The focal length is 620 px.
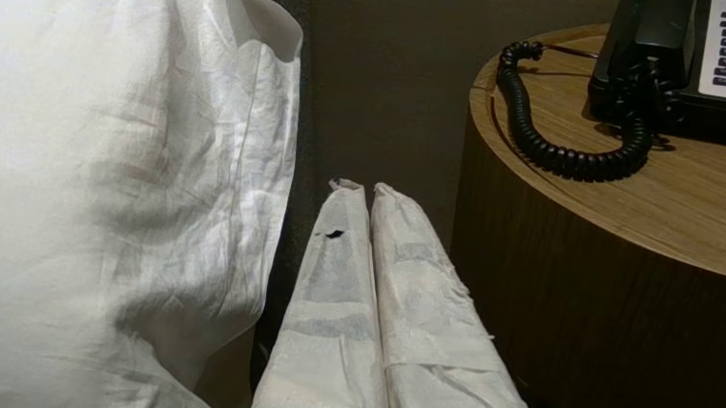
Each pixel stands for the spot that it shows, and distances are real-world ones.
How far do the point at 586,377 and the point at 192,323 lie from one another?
0.817ft

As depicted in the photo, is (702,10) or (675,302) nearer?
(675,302)

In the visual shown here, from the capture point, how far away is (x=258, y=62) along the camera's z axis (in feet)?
1.389

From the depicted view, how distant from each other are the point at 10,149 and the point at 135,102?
7.0 centimetres

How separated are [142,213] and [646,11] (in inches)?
14.57

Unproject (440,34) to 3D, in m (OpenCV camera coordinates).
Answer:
(0.086, -0.190, 0.730)

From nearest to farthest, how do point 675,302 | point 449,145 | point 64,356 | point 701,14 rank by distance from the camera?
point 64,356
point 675,302
point 701,14
point 449,145

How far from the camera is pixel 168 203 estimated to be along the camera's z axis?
333 mm

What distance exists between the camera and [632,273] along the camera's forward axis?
352 millimetres

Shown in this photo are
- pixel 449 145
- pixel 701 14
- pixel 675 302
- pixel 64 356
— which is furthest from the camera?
pixel 449 145

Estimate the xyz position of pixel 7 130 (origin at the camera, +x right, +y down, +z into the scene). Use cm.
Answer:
(-17.1, -3.6, 29.2)

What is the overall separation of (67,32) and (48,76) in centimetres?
3.7

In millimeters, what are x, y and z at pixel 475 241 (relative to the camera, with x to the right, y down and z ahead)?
(81, 28, 464)

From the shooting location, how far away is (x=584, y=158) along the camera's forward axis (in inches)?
15.72

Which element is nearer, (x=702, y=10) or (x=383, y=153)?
(x=702, y=10)

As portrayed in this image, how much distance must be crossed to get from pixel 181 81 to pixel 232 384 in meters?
0.193

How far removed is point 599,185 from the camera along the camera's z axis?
0.400 meters

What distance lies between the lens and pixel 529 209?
39.4 centimetres

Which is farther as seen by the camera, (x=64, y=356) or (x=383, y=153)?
(x=383, y=153)

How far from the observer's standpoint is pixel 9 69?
317 mm

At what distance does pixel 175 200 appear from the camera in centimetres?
33.9

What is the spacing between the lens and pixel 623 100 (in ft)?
1.468

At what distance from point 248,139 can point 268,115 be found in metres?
0.021
